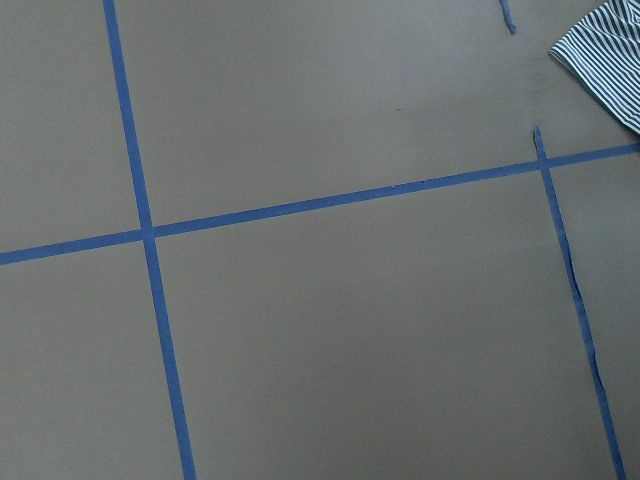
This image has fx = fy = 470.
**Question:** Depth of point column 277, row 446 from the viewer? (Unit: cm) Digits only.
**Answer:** 41.3

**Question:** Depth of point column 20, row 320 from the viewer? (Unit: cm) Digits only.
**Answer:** 39.2

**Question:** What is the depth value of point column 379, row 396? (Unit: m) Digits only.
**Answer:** 0.432

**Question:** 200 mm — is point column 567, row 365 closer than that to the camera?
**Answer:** no

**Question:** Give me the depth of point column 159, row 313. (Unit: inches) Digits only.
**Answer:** 16.1

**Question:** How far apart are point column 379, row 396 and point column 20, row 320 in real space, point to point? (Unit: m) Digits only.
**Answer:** 0.320

